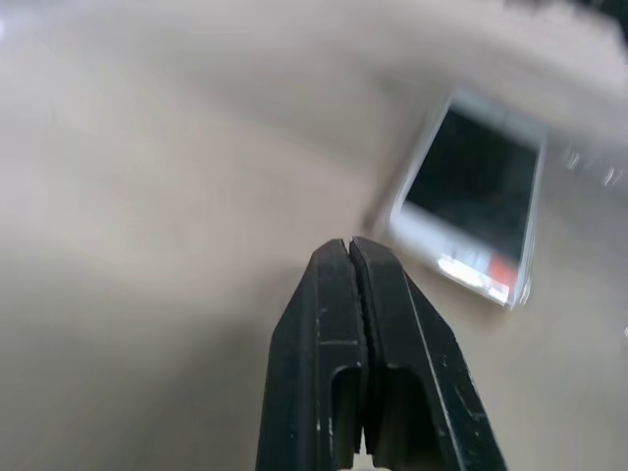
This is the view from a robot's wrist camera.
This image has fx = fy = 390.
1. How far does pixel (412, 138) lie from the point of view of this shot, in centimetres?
17.2 cm.
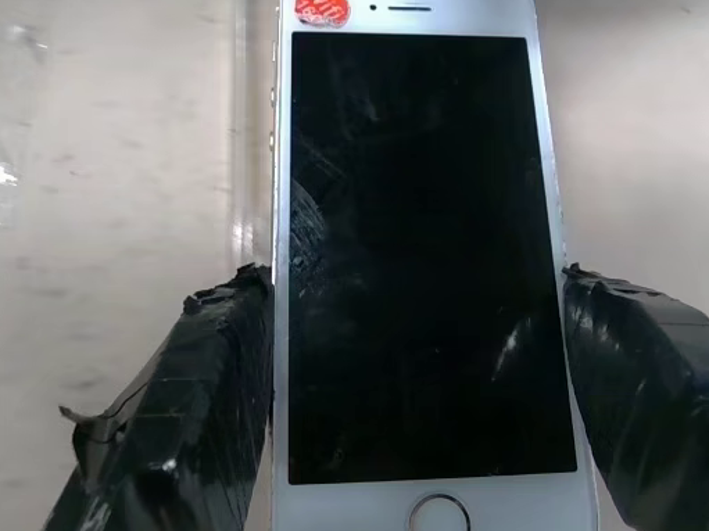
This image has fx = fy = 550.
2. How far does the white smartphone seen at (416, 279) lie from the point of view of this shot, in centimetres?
10.0 cm.
